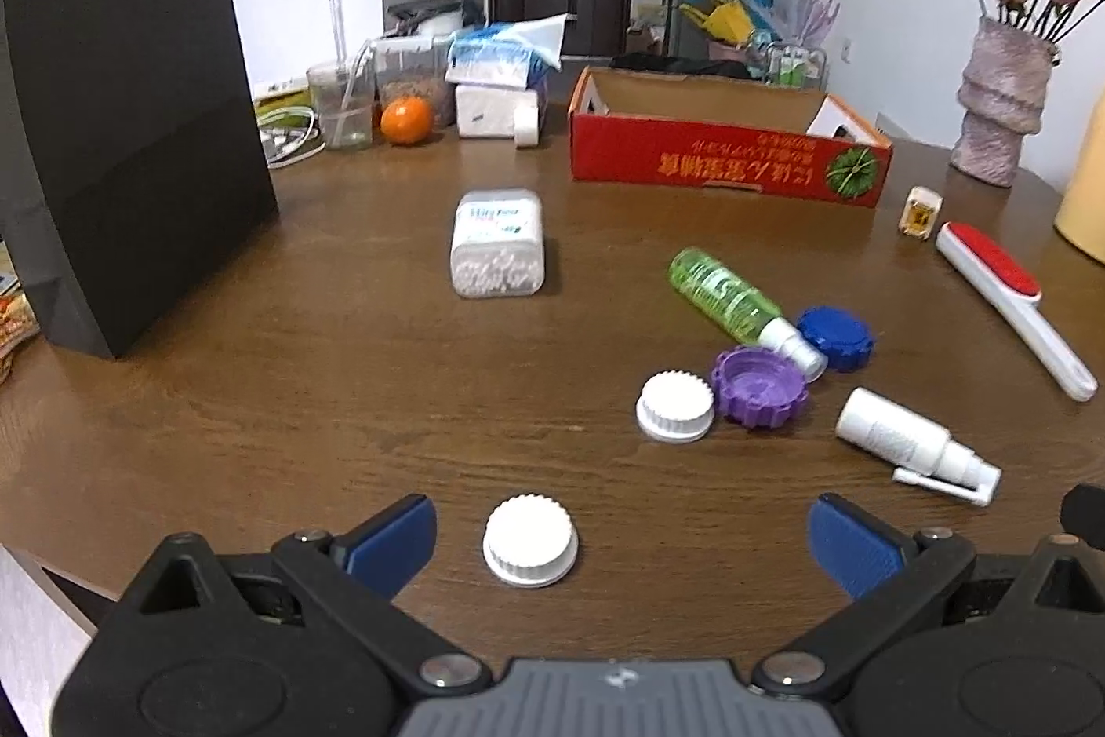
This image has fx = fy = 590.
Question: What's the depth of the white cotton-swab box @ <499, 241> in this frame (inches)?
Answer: About 15.1 inches from the camera.

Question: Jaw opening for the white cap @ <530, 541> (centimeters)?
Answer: 4.1 centimeters wide.

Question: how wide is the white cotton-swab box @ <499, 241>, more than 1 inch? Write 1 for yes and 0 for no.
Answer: 1

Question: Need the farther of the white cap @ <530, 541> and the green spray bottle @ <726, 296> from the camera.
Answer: Looks like the green spray bottle.

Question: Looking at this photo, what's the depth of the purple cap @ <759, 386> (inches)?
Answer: 13.2 inches from the camera.

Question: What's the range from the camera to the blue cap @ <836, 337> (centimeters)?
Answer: The depth is 36.1 centimeters.

